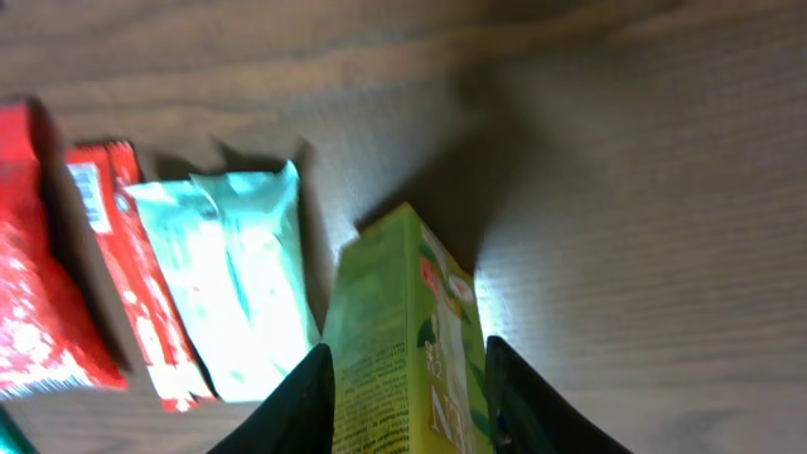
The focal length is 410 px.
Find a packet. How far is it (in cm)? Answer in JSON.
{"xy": [102, 164], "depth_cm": 19.4}
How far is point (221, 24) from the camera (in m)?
0.171
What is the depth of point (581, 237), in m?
0.180
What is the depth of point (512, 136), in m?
0.170
